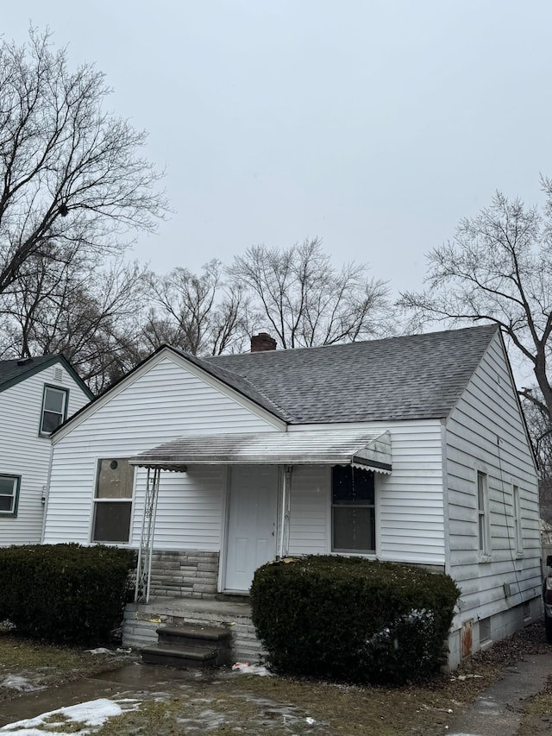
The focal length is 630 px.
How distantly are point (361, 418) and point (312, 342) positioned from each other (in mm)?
22814

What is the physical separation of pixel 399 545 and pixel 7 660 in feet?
17.2

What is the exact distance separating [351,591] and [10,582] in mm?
5138

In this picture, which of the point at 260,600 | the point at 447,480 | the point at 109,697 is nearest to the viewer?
the point at 109,697

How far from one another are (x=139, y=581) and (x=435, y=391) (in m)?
5.34

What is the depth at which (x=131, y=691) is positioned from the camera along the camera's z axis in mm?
6508

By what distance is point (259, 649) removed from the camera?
25.7ft

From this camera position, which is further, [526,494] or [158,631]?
[526,494]

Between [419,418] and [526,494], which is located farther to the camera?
[526,494]

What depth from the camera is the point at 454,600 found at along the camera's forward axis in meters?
7.34

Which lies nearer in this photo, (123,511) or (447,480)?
(447,480)

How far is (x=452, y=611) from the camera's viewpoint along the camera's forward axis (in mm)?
7320

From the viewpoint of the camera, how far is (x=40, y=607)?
28.7 ft

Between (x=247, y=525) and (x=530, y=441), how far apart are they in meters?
8.13

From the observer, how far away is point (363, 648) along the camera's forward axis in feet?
22.2

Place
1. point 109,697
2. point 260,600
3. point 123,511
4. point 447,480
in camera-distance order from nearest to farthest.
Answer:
point 109,697, point 260,600, point 447,480, point 123,511

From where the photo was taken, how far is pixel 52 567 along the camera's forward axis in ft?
28.9

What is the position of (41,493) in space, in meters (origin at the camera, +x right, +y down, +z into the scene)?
(-7.40, 3.95, 19.92)

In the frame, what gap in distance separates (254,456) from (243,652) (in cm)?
249

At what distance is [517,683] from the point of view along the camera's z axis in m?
7.64

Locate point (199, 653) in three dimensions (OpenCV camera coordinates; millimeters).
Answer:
(-926, 3463, 7648)

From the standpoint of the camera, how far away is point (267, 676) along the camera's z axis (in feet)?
23.8

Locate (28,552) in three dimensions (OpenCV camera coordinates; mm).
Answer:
(-3690, 2746, 9383)
